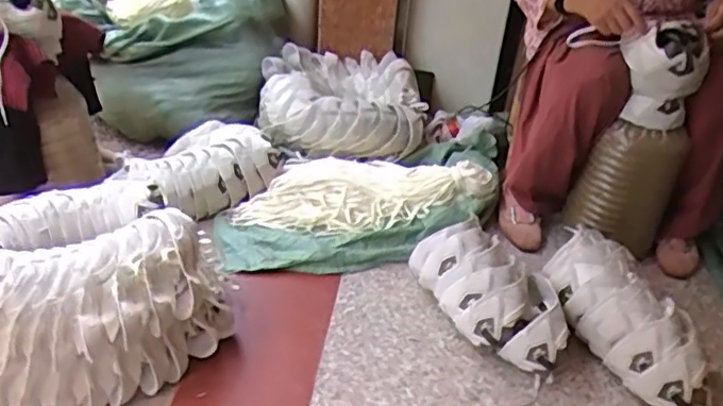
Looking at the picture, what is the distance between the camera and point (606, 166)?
129.8 cm

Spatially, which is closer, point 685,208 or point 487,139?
point 685,208

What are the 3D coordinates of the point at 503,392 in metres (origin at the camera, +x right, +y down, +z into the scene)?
(0.241, 0.322, 1.097)

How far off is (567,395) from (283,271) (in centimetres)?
58.1

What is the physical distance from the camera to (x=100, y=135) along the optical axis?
202.0 cm

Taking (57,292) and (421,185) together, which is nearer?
(57,292)

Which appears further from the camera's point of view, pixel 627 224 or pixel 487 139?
pixel 487 139

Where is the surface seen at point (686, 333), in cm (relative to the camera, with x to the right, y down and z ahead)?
(54.0, 21.7, 107.5)

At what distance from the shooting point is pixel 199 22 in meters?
1.594

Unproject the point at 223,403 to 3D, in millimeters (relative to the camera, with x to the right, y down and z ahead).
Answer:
(-224, 325, 1050)

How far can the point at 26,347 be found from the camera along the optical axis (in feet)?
3.174

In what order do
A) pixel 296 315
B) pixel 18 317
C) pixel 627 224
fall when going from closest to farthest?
pixel 18 317
pixel 296 315
pixel 627 224

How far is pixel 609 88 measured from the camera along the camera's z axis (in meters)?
1.215

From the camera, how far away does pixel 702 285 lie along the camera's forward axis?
4.394 ft

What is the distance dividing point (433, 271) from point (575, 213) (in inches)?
15.69

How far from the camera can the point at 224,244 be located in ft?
4.435

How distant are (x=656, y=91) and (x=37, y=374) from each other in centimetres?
115.9

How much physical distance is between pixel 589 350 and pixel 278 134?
33.60 inches

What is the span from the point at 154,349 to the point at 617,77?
0.957 m

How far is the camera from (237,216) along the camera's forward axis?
1.456 metres

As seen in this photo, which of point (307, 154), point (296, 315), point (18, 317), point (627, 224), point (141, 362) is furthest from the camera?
point (307, 154)

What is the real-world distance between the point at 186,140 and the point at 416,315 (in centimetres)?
72.4

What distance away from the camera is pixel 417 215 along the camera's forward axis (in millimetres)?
1406
